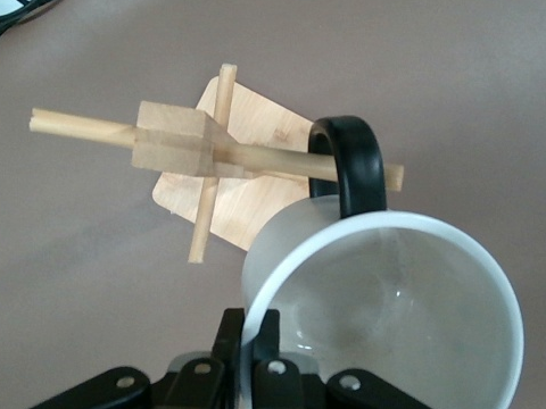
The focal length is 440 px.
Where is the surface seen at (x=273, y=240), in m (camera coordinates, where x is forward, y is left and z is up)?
(0.168, 0.000, -0.013)

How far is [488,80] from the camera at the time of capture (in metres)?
0.491

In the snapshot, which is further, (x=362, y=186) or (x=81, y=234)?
(x=81, y=234)

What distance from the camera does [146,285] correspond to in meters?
0.511

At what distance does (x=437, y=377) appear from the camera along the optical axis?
0.597ft

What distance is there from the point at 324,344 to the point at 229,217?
11.20 inches

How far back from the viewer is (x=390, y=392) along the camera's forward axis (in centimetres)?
10.9

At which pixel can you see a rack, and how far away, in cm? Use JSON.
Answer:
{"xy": [195, 150], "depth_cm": 16.6}

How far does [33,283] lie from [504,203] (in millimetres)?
548

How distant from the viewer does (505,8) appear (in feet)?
1.598

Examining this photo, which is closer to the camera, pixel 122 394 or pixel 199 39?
pixel 122 394

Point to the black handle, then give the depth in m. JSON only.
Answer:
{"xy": [360, 167], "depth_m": 0.140}

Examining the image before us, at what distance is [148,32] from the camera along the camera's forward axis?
0.497m

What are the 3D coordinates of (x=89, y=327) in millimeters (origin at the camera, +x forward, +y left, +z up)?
(515, 211, -142)

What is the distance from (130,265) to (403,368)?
38.1cm

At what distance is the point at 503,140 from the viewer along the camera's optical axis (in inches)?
19.45

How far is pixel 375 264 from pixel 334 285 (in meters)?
0.023

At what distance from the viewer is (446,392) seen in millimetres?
176
